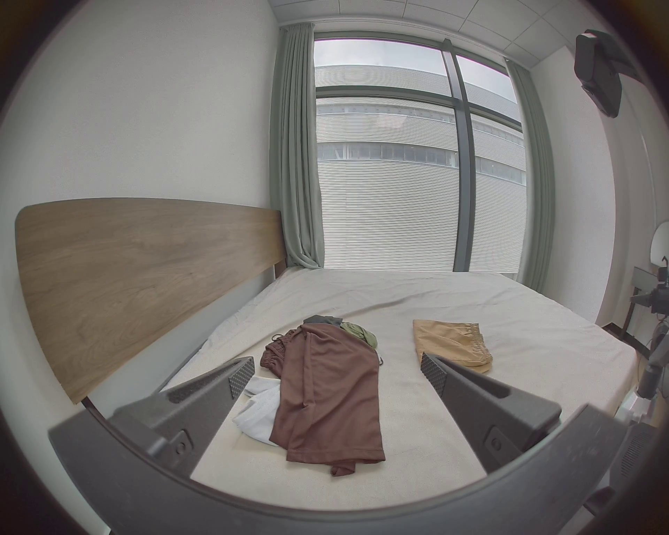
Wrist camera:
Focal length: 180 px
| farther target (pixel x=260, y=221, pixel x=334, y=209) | Pixel x=334, y=209 |
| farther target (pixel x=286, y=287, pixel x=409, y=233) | Pixel x=409, y=233 |
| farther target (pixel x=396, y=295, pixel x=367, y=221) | Pixel x=367, y=221 |
